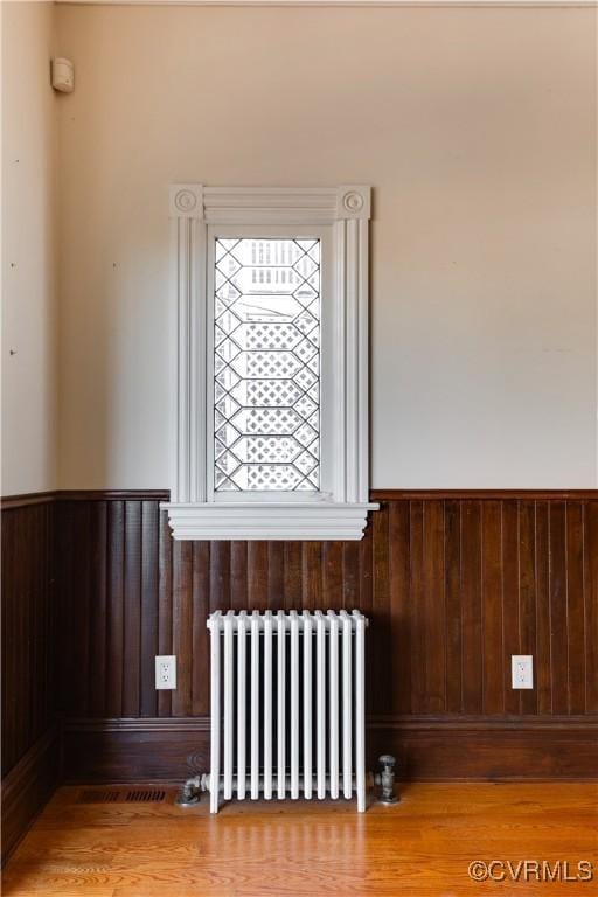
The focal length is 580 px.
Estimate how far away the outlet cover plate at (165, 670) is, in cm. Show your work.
Endpoints: (165, 655), (165, 690)
True size ≈ 13.2 cm
Size in pixels = 690 − 655 = 35 px
Distance from the camera = focal length × true size ÷ size in pixels = 580 × 13.2 ÷ 35 = 218.7 cm
